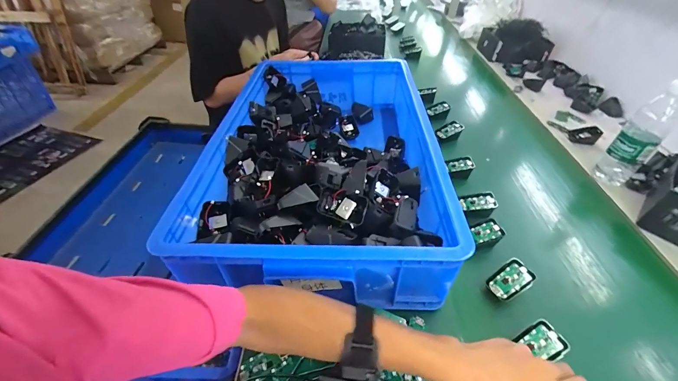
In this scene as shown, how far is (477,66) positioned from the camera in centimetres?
148.6

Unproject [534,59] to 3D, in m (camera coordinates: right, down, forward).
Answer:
(0.814, -0.547, 1.264)

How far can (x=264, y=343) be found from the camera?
31.1 centimetres

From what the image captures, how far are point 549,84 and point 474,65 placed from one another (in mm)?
472

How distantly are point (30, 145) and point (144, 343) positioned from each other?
98.03 inches

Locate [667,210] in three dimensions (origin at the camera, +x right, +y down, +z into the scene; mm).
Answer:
(593, 36, 547)

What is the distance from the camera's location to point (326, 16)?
5.777ft

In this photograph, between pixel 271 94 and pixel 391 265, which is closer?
pixel 391 265

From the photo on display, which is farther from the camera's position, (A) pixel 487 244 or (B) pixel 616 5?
(B) pixel 616 5

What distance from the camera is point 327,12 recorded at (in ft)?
5.831

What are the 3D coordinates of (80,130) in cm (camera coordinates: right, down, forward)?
(-187.1, -43.5, 219.7)

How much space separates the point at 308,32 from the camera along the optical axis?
5.440 feet

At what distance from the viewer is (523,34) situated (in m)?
1.238

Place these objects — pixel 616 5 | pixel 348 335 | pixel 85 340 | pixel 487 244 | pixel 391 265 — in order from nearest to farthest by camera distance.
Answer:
pixel 85 340
pixel 348 335
pixel 391 265
pixel 487 244
pixel 616 5

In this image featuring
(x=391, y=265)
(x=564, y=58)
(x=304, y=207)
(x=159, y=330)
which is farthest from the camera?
(x=564, y=58)

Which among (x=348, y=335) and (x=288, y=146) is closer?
(x=348, y=335)

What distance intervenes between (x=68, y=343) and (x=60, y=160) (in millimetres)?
2327

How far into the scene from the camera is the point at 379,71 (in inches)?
32.82

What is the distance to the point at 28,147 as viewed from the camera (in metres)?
1.893

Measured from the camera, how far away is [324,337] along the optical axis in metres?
0.304

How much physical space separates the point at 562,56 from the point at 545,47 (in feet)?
0.580

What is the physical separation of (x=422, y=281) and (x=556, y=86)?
3.550 feet

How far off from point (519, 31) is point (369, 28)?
0.613 m
